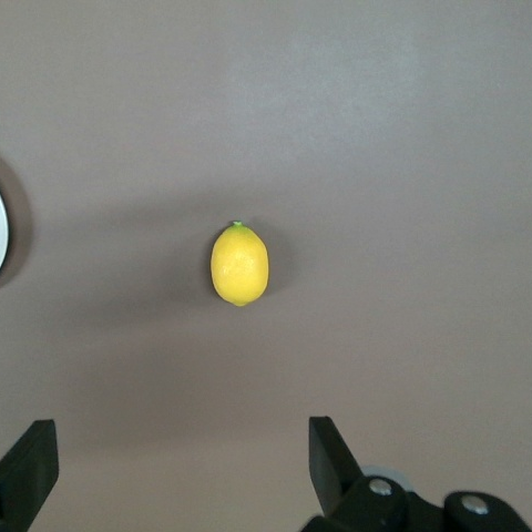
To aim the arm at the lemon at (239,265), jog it 4.2 centimeters right and 3.0 centimeters up.
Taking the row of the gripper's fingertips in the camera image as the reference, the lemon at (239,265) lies above it.
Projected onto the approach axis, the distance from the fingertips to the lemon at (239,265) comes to 28.0 centimeters.
